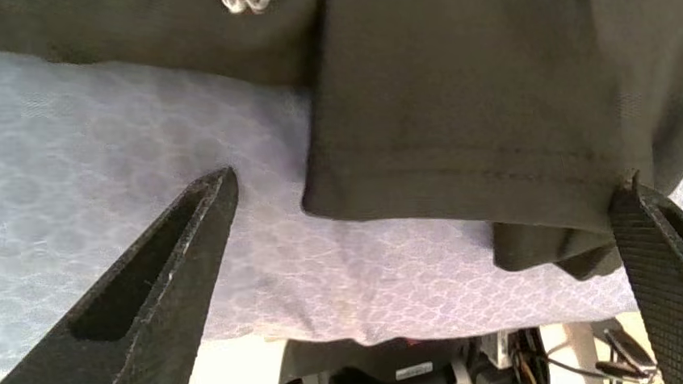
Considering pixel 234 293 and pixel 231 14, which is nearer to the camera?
pixel 231 14

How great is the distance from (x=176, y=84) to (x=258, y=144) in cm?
2.5

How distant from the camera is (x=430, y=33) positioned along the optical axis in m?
0.129

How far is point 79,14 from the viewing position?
11.3 cm

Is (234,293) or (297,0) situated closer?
(297,0)

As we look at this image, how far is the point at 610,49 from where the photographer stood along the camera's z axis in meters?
0.135

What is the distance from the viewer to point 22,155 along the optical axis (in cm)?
12.7

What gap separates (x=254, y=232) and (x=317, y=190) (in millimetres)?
26

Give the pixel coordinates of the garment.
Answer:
(471,73)

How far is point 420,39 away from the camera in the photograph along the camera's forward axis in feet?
0.422

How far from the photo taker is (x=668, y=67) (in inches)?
5.88

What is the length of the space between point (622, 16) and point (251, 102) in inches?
3.97

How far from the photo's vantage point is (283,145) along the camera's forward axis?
0.143 meters

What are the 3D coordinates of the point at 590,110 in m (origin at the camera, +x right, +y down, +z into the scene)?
(0.066, -0.022, 0.135)

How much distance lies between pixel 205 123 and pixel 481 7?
0.075 metres

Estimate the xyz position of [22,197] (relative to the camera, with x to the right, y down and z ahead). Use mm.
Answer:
(-75, 1, 130)

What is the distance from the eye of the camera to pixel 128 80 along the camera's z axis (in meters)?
0.129
